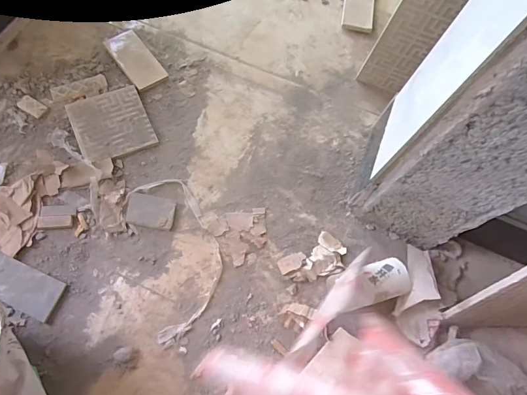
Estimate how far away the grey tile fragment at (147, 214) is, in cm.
64.3
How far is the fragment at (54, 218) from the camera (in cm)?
63.5
